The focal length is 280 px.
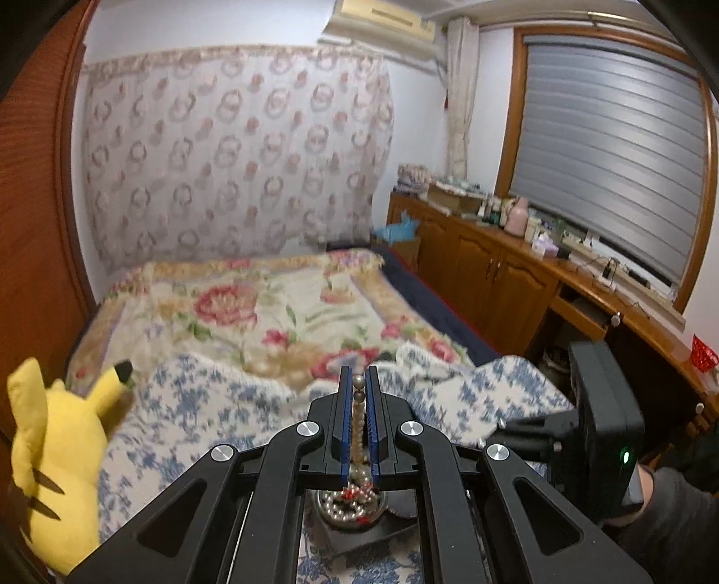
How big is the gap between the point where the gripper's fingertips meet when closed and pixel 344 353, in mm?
685

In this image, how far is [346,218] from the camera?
2.095 metres

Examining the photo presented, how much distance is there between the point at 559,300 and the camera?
1074 mm

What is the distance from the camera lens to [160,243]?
1543 mm

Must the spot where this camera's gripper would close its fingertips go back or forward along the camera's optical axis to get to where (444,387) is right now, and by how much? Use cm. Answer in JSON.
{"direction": "forward", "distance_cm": 24.4}

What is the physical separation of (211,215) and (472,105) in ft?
6.979

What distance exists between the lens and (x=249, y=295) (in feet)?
3.391

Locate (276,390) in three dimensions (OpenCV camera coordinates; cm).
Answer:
(-20.3, 20.8, 63.7)

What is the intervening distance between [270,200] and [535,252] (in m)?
1.726

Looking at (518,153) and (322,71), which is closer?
(322,71)

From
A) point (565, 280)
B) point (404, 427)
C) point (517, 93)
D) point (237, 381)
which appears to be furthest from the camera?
point (517, 93)

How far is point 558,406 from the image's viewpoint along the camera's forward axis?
0.351 metres

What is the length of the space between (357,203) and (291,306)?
133.7 cm

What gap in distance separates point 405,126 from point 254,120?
3.876ft

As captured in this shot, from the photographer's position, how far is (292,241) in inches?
79.87

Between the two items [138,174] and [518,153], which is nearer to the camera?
[138,174]

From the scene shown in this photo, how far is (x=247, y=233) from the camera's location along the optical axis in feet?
6.038

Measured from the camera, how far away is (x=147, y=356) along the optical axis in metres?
0.637

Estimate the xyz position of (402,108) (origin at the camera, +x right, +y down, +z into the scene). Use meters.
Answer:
(0.345, -1.584, 1.781)

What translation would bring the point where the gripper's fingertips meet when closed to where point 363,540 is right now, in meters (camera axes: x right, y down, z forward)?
(0.004, 0.186, 0.061)

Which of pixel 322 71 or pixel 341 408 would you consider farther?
pixel 322 71

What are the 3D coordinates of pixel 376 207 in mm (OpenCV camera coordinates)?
(145, -813, 2188)

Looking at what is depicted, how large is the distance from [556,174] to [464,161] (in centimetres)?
74.3

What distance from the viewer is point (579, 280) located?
3.333 ft

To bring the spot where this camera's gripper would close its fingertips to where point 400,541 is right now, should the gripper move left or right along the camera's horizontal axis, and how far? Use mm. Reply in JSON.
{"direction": "right", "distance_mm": 40}

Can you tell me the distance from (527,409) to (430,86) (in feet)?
8.123

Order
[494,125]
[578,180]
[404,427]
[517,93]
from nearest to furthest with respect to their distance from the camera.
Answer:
[404,427] → [578,180] → [517,93] → [494,125]
